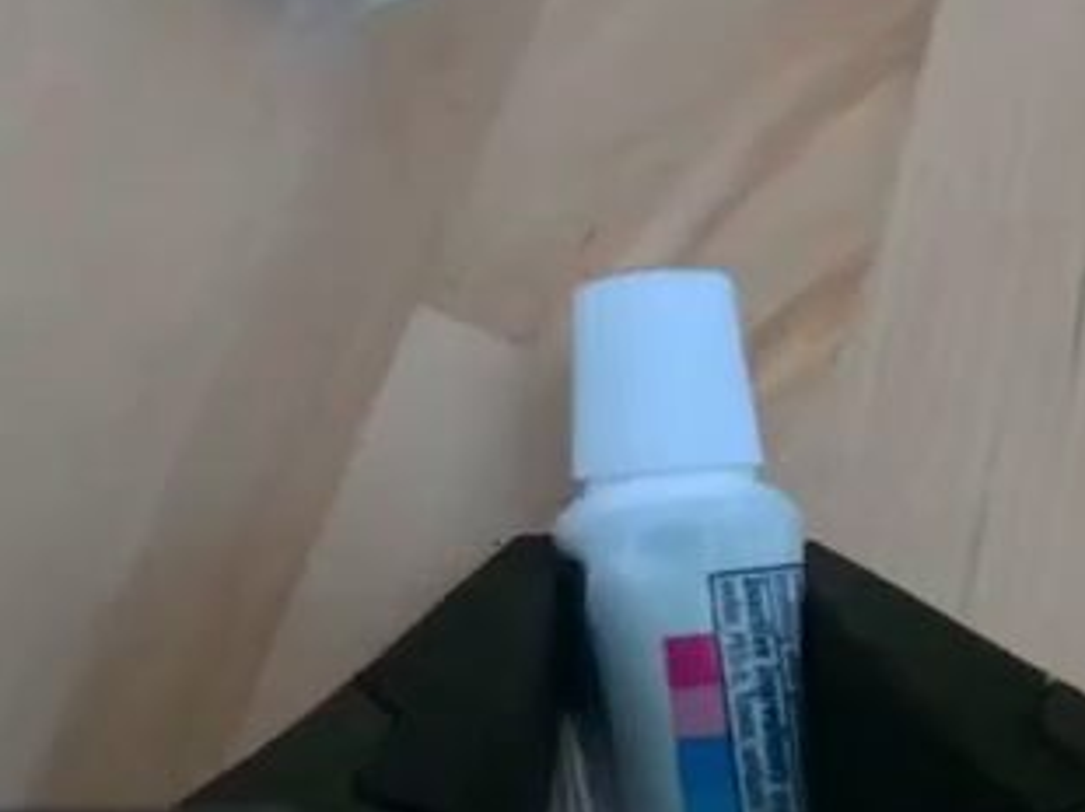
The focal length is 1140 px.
Question: What is the distance between the camera and the cap (cm)? Return JSON.
Answer: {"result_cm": 9.8}

Question: the depth at the white mini tube (cm)? Return JSON.
Answer: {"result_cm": 9.1}

Question: Does the cap fit in 4 cm of space side to side? Return JSON.
Answer: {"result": true}

